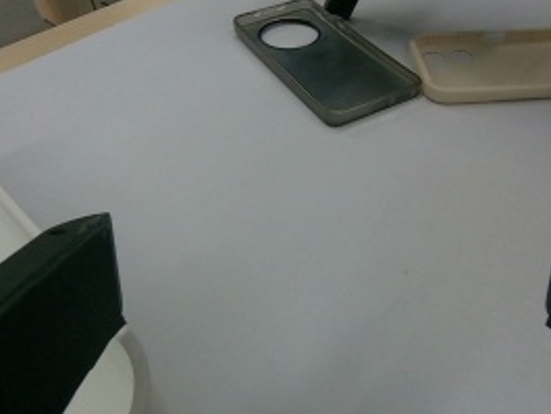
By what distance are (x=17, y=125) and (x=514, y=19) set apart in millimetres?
408

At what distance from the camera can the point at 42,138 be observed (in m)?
0.312

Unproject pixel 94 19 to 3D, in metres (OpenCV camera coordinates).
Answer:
(-0.195, -0.203, 0.491)

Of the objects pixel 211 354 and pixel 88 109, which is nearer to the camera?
pixel 211 354

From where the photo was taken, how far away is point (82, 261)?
0.261 feet

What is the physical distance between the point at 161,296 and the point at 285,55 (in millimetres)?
224

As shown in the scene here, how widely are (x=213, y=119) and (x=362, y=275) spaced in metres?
0.159

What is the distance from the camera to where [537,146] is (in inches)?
10.68

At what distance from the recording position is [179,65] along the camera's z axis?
1.205 ft

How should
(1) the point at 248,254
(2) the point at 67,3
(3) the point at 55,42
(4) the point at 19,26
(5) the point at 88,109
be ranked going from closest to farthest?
(1) the point at 248,254, (5) the point at 88,109, (3) the point at 55,42, (2) the point at 67,3, (4) the point at 19,26

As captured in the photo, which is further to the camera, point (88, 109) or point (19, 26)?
point (19, 26)

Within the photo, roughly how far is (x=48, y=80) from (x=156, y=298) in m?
0.242

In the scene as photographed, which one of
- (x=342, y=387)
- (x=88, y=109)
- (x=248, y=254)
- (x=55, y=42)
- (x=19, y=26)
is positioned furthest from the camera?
(x=19, y=26)

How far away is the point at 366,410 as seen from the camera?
0.175m

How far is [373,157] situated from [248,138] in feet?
0.269

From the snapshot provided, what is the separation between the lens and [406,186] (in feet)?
0.842

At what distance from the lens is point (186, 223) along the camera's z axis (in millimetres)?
249

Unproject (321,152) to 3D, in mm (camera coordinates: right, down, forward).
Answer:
(29, -34, 282)

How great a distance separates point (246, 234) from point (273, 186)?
38 mm

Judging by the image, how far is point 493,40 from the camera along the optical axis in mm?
350

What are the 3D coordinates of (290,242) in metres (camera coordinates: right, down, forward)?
(0.008, 0.018, 0.234)

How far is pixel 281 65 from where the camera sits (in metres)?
0.346

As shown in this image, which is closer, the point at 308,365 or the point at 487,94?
the point at 308,365
